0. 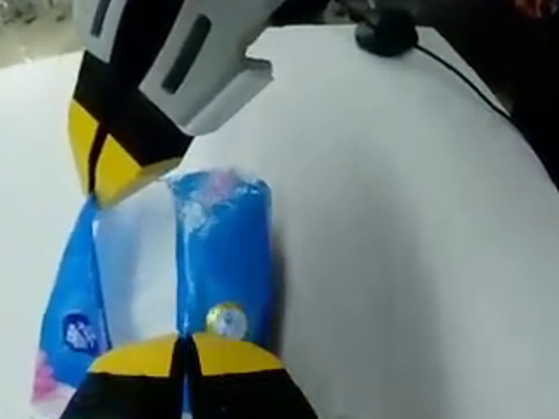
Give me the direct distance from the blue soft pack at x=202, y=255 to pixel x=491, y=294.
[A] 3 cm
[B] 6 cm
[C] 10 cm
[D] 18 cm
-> [D] 18 cm
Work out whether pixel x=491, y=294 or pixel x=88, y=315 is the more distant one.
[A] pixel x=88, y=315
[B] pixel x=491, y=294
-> [B] pixel x=491, y=294
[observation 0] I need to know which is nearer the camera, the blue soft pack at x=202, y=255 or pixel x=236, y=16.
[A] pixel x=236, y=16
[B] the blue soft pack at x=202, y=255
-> [A] pixel x=236, y=16
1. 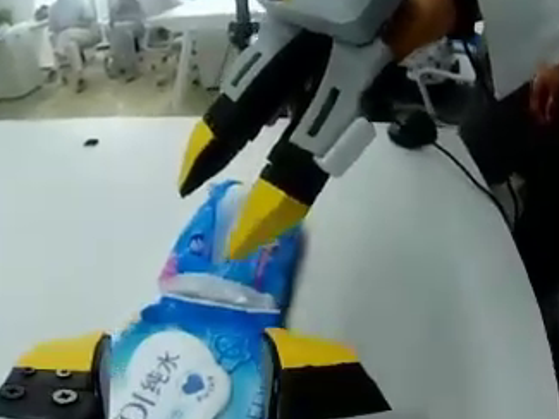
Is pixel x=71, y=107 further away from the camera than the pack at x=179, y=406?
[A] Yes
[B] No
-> [A] Yes
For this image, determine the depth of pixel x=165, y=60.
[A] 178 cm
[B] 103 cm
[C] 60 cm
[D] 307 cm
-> [D] 307 cm
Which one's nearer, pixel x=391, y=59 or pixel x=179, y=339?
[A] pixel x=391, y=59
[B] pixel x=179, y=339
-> [A] pixel x=391, y=59
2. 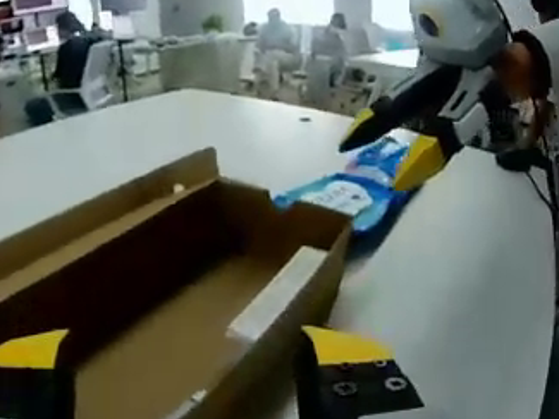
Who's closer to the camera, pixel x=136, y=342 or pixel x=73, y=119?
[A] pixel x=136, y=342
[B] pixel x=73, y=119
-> [A] pixel x=136, y=342
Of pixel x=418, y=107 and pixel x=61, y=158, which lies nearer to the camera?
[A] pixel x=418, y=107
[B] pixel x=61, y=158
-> [A] pixel x=418, y=107
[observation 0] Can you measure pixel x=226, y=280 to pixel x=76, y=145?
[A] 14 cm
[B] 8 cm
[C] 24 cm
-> [B] 8 cm
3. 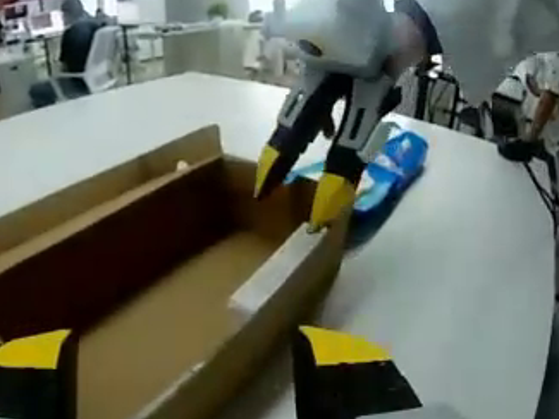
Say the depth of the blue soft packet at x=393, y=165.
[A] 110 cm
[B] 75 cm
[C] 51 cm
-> [C] 51 cm
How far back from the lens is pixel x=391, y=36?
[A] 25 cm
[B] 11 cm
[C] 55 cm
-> [A] 25 cm
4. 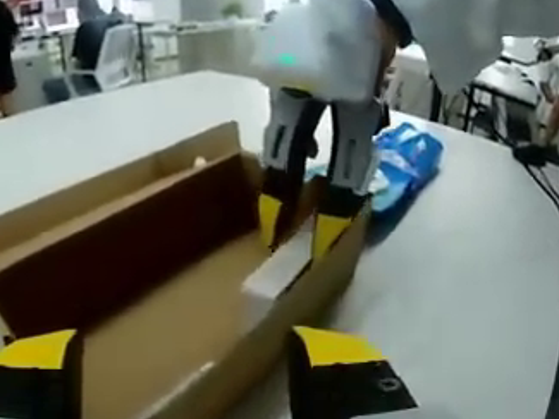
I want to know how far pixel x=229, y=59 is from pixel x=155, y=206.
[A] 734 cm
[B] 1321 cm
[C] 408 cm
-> [C] 408 cm
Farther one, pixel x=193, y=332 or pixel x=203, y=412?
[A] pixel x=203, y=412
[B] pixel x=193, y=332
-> [B] pixel x=193, y=332
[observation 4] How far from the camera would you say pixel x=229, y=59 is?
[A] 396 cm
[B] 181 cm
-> [A] 396 cm
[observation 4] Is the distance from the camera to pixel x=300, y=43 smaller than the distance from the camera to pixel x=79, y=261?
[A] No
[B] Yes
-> [B] Yes
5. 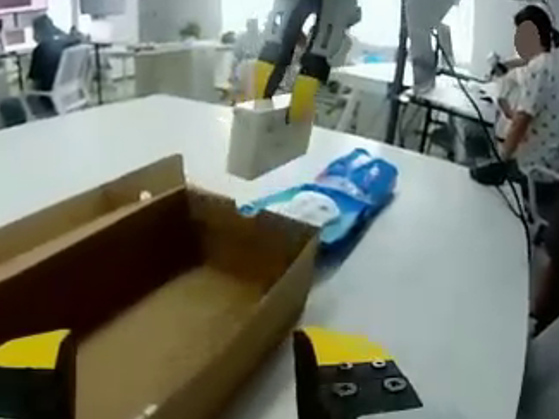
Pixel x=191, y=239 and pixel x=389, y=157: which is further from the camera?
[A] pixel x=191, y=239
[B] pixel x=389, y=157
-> [B] pixel x=389, y=157
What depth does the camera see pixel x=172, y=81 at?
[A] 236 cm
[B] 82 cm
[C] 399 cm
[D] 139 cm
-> [C] 399 cm
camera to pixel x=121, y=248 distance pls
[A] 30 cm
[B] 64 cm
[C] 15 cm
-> [A] 30 cm
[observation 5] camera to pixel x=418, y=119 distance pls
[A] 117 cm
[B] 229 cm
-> [B] 229 cm
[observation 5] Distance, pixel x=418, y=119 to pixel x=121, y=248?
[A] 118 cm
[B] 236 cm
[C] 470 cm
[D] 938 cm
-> [B] 236 cm
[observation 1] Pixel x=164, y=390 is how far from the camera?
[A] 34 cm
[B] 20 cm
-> [B] 20 cm
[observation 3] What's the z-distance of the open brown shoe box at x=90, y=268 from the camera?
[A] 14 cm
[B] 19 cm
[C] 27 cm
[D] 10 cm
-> [C] 27 cm
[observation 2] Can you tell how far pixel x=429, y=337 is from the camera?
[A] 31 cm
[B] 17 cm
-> [A] 31 cm
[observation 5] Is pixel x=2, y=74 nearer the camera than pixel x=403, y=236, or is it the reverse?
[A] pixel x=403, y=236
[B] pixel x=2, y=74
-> [A] pixel x=403, y=236
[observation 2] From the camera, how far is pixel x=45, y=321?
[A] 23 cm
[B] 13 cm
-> [A] 23 cm
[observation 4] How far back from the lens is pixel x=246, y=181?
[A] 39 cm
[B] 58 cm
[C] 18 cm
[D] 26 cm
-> [A] 39 cm
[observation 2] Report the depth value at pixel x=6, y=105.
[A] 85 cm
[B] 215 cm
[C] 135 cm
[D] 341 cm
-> [B] 215 cm
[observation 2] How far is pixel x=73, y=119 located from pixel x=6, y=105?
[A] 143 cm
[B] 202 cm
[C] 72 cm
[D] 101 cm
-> [B] 202 cm
